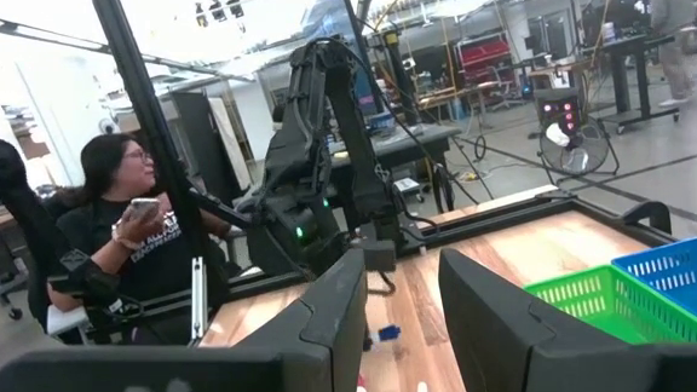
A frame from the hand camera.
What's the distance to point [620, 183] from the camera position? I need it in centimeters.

286

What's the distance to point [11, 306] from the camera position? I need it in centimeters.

355

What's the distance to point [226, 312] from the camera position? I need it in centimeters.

75

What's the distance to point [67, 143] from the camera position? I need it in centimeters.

356

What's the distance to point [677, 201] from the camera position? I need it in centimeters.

235

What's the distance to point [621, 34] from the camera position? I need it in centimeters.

370

